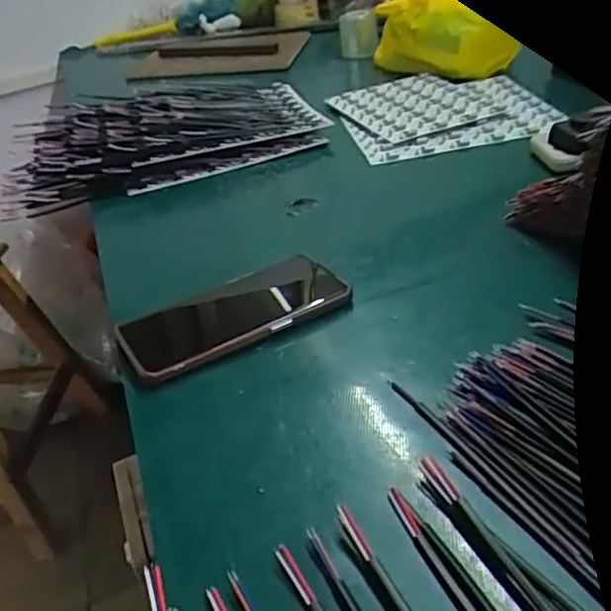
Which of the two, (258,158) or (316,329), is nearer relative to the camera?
(316,329)

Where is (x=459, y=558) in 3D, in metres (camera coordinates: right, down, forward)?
(0.070, 0.115, 0.274)

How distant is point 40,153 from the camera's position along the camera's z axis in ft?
2.527

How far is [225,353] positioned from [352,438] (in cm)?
11.7

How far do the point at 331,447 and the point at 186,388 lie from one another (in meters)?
0.108

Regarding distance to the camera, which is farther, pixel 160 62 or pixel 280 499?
pixel 160 62

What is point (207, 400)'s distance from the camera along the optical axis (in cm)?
37.6

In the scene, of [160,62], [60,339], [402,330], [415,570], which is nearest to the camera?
[415,570]

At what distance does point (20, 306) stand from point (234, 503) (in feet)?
3.299

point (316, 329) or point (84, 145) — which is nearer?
point (316, 329)

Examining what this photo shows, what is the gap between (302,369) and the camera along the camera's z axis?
0.395 m

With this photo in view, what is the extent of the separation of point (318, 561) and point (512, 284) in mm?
255

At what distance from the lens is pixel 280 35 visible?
1.103m

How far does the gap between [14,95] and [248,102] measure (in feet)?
2.356

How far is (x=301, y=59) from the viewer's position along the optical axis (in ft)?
3.444

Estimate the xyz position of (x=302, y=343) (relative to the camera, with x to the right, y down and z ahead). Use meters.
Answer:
(-0.002, 0.026, 0.419)

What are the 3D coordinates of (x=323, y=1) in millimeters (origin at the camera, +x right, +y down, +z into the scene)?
(35, -584, 1159)

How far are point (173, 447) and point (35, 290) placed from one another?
1135 millimetres

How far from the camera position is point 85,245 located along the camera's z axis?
134.3cm

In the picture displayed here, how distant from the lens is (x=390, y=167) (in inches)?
25.46

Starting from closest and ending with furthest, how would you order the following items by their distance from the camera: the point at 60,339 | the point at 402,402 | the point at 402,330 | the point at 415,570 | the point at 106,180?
1. the point at 415,570
2. the point at 402,402
3. the point at 402,330
4. the point at 106,180
5. the point at 60,339

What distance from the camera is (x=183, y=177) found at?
0.689 meters

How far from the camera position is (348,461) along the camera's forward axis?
326 millimetres
